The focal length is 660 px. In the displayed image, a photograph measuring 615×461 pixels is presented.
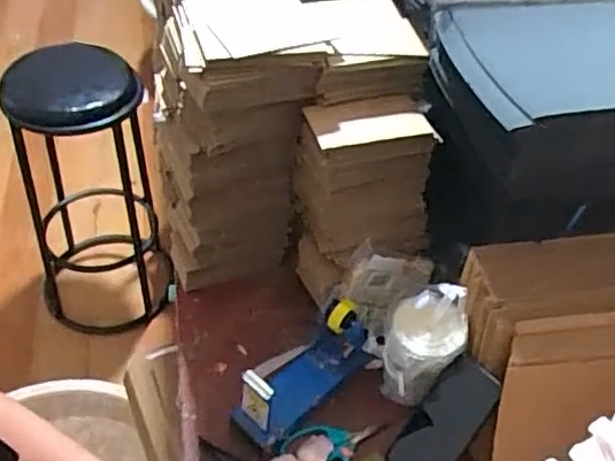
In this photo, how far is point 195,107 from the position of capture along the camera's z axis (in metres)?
0.768

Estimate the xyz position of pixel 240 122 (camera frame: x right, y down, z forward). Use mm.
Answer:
(-78, -127, 776)

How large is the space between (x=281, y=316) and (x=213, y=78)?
1.146ft

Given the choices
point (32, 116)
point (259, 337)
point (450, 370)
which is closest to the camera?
point (450, 370)

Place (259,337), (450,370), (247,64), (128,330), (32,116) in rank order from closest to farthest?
1. (247,64)
2. (450,370)
3. (259,337)
4. (32,116)
5. (128,330)

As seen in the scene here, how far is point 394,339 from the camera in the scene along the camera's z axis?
78.2 centimetres

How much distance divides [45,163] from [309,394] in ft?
3.994

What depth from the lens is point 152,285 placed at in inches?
79.95

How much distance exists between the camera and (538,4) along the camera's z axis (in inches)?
30.62

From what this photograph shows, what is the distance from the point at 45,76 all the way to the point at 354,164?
0.944m

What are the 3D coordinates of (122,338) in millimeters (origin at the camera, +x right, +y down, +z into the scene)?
(-534, 312, 1924)

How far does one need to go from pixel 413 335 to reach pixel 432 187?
198mm

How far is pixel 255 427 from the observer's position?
2.547ft

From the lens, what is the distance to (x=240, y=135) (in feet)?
2.603

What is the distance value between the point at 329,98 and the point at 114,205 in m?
1.545

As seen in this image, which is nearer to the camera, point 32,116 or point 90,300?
point 32,116

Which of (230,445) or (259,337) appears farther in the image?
(259,337)

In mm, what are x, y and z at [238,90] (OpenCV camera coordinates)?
(-77, -157, 742)

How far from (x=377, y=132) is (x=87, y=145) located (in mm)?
1383

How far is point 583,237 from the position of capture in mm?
804

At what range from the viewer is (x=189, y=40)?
0.762 m

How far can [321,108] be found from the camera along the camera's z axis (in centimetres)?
78.7

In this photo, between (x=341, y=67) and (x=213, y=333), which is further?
(x=213, y=333)
